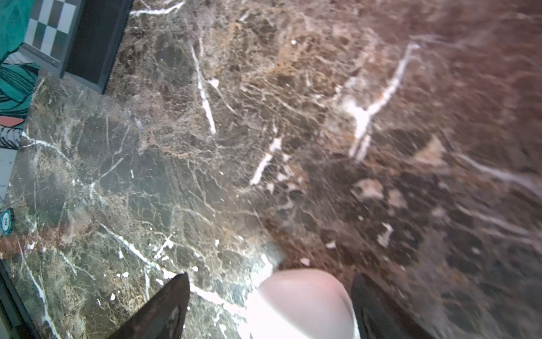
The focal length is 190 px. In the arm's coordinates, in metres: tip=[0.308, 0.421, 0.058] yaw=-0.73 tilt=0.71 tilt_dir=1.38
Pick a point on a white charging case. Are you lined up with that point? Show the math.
White charging case: at (302, 302)
Going straight down, the gripper lands at: (290, 261)
Gap right in the image: about 0.014 m
Gap up in the image: about -0.011 m
Image right, in the arm's axes = (cos(yaw), sin(yaw)) = (cos(-0.73), sin(-0.73)) = (0.745, -0.667)
Image up, in the arm's axes = (-sin(yaw), cos(yaw)) = (0.667, 0.745)
Move = gap right * image right + gap up * image up = 0.014 * (0.745, -0.667) + (-0.011) * (0.667, 0.745) = (0.003, -0.018) m
Goal = tip + move = (0.308, 0.421) + (0.003, -0.018) = (0.311, 0.403) m
Length of the move = sqrt(0.003^2 + (-0.018)^2) = 0.018 m
Lined up (within 0.02 m)? 0.018 < 0.02, so yes
